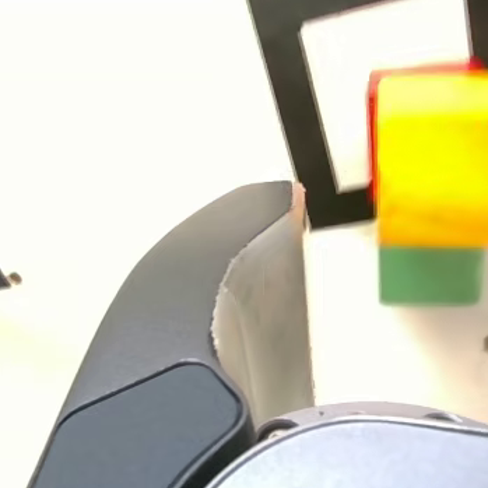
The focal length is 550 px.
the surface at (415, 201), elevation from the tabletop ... 3 inches
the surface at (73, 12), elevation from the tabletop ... 0 inches
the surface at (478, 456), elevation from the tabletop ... 7 inches
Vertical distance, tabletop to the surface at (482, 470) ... 7 inches
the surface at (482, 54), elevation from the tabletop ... 0 inches
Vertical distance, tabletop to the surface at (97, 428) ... 7 inches
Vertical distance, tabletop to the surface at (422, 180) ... 3 inches
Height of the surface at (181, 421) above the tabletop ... 7 inches
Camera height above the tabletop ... 9 inches
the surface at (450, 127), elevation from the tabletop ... 3 inches
